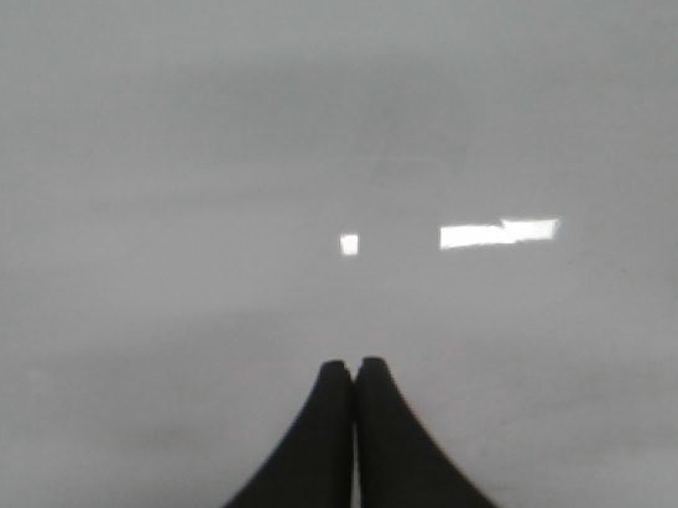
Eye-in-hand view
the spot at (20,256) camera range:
17.7 cm
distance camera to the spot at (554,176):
16.0 cm
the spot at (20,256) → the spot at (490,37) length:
14.4 cm
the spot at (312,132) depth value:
16.5 cm
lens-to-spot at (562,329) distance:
16.5 cm
